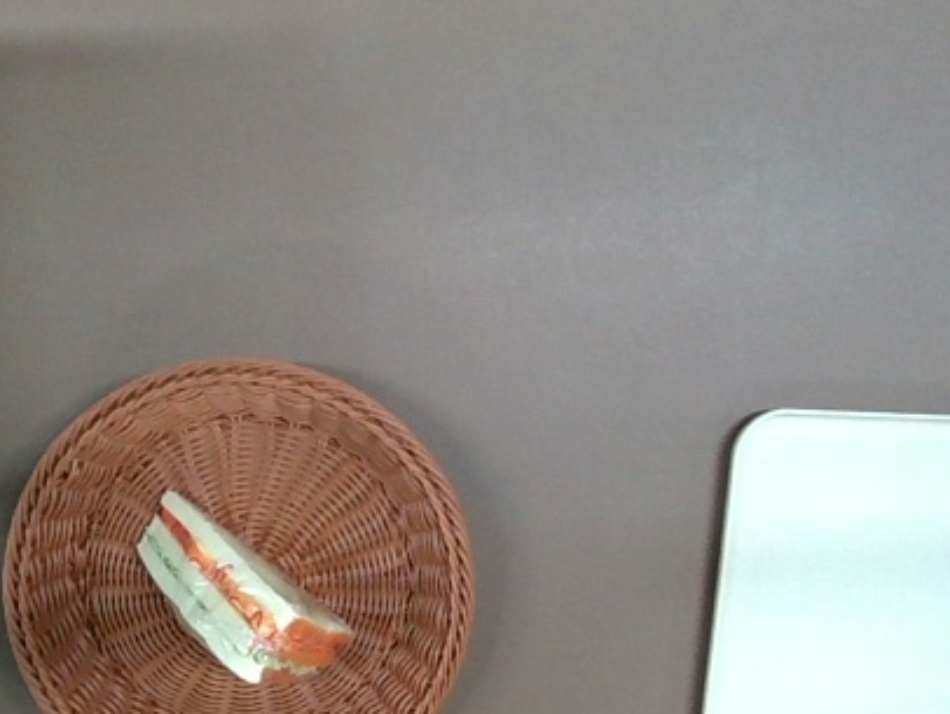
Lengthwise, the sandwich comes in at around 0.139 m.
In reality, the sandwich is 0.059 m wide.
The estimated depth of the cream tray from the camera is 0.637 m.
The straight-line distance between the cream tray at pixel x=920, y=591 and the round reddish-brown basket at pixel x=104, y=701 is 0.570 m.
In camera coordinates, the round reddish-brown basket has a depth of 0.598 m.
